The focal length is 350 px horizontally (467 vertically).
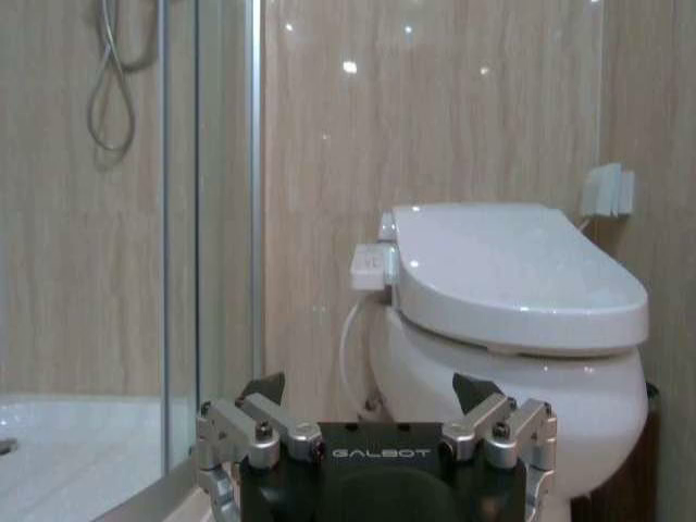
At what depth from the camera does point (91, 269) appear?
3.548 ft

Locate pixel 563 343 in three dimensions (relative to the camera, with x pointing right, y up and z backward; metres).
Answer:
(0.244, -0.068, -0.410)

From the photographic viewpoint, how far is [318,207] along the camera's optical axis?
1089mm

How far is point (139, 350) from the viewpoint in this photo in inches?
42.33

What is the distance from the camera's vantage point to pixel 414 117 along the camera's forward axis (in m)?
1.08

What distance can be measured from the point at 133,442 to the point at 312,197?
0.70 meters

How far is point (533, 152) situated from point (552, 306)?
2.551 ft

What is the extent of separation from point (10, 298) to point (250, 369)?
75.4 cm

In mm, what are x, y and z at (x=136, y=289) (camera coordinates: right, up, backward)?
(-661, -56, -1080)

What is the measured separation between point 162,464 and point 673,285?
1.11 m

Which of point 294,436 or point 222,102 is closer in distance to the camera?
point 294,436

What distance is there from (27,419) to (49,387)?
0.08m

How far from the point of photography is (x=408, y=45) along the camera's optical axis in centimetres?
107.9

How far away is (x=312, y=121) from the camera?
109.0 centimetres

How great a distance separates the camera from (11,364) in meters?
1.07

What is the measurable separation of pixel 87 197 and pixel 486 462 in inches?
51.54

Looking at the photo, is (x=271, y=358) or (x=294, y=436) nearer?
(x=294, y=436)

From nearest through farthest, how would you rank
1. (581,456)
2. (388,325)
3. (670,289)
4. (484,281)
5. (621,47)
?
(581,456) → (484,281) → (388,325) → (670,289) → (621,47)

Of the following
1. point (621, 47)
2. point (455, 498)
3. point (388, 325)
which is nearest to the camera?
point (455, 498)

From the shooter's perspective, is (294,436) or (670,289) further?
(670,289)

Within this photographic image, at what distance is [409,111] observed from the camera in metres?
1.08

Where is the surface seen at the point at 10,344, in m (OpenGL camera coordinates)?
(-1.042, -0.181, -1.075)

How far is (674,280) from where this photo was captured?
0.79m
